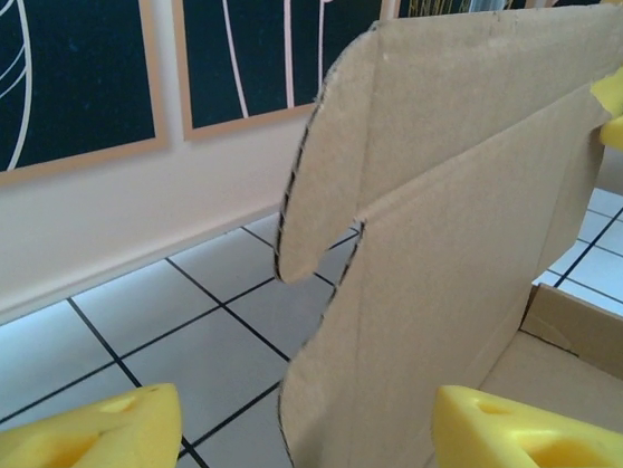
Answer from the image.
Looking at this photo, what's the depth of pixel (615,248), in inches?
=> 21.1 inches or so.
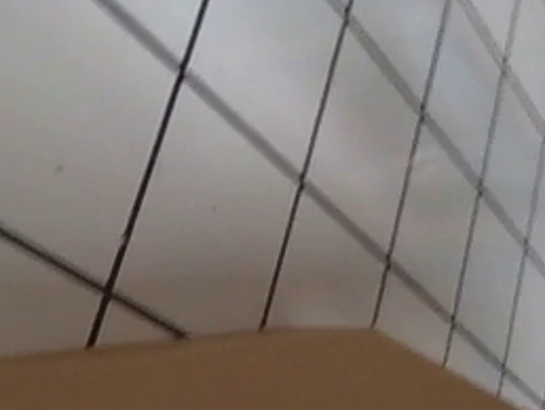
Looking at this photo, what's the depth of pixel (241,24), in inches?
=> 15.3 inches or so.
